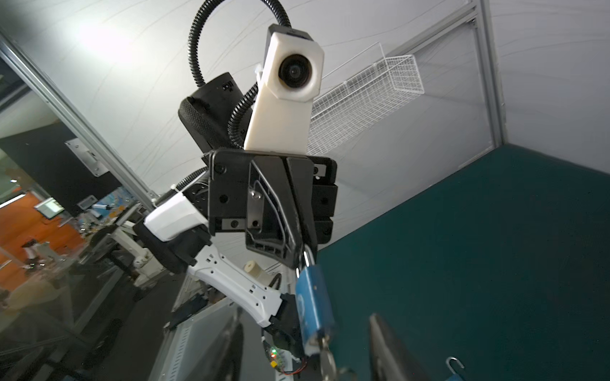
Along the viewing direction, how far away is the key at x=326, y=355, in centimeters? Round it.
9

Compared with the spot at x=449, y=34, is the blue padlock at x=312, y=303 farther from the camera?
nope

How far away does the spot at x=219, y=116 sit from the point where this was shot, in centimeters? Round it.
23

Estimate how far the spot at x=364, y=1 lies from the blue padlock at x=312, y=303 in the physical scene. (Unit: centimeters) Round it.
71

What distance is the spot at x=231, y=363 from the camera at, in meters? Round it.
0.08

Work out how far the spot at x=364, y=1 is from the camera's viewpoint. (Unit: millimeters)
601

